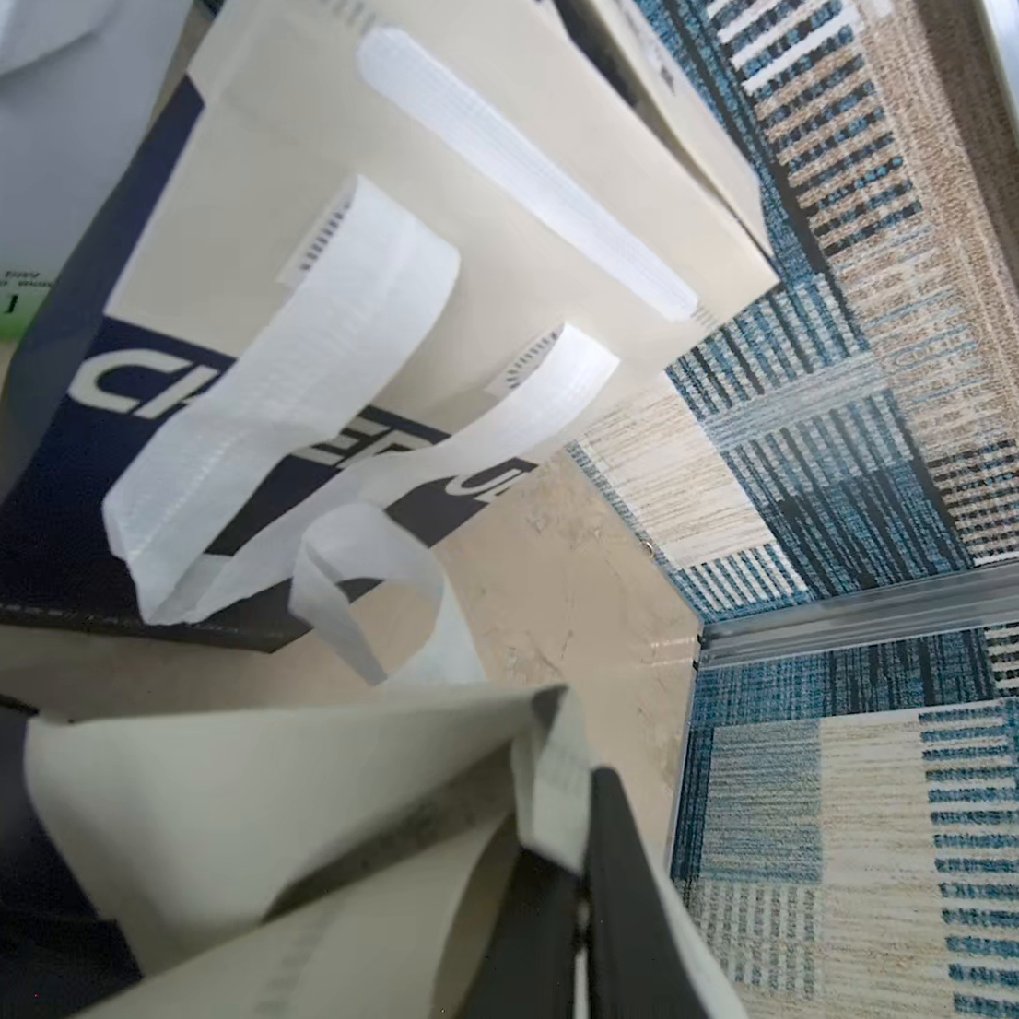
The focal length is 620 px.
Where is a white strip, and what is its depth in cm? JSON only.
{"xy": [400, 68], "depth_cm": 10.2}
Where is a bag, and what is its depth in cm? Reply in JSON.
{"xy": [405, 241], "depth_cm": 11.5}
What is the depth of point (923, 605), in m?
0.552
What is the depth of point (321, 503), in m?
0.177
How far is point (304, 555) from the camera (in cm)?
18.6
